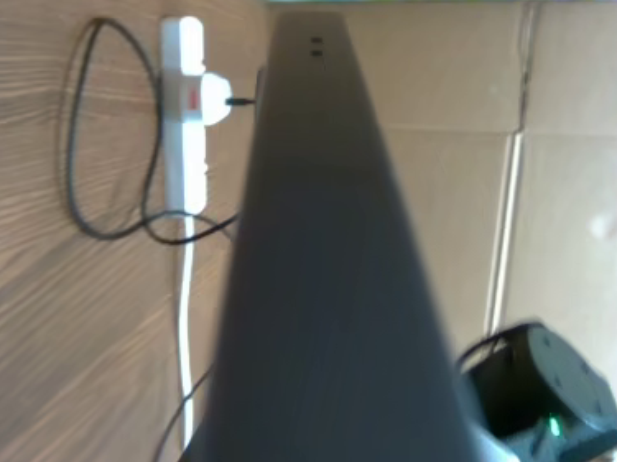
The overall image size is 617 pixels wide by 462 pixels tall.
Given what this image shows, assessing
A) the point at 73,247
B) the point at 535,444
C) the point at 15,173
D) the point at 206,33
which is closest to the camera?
the point at 535,444

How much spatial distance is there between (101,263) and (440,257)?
725 mm

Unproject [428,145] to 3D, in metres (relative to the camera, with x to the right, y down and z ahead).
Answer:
(0.214, -0.155, 0.974)

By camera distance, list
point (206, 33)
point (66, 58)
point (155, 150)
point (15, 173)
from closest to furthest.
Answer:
point (15, 173) → point (66, 58) → point (155, 150) → point (206, 33)

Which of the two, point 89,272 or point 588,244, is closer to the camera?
point 89,272

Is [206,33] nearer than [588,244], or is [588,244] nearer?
[206,33]

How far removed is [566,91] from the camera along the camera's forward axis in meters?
0.915

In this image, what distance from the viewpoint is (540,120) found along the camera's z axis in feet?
3.069

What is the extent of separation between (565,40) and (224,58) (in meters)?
0.570

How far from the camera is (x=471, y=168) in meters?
0.974

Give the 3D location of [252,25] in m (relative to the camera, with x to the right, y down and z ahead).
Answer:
(-0.092, -0.334, 0.851)

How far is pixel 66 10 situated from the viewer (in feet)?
1.188

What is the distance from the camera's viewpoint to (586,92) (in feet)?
2.992

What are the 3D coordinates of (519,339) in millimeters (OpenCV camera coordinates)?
(110, 57, 292)

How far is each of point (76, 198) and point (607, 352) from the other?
0.999 m

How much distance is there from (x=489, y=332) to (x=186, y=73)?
0.787 meters

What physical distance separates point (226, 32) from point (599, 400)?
620 mm

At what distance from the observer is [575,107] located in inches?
36.23

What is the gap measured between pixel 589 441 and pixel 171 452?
486mm

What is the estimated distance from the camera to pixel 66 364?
0.397 metres

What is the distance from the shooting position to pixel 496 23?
2.963 ft

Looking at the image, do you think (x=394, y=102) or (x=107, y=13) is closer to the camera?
(x=107, y=13)

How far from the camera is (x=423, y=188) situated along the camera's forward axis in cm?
99.7
